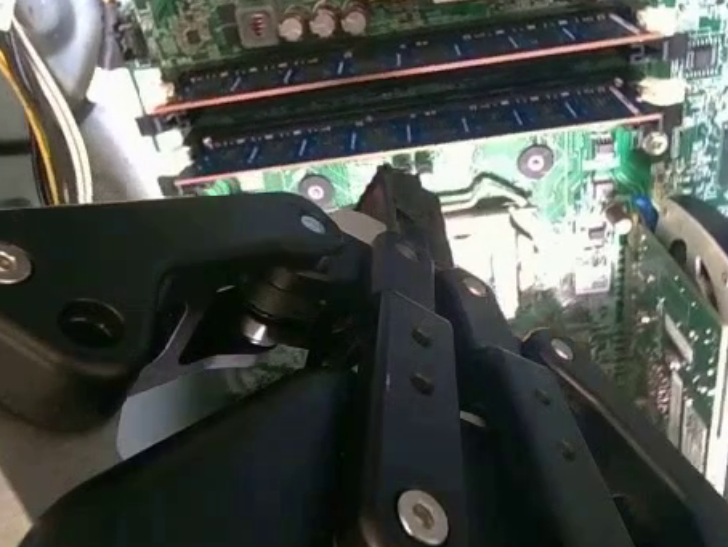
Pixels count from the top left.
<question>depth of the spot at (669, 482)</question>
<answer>9.2 centimetres</answer>
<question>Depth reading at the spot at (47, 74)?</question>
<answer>20.2 centimetres</answer>
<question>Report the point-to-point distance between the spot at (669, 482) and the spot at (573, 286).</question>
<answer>15.0 centimetres</answer>
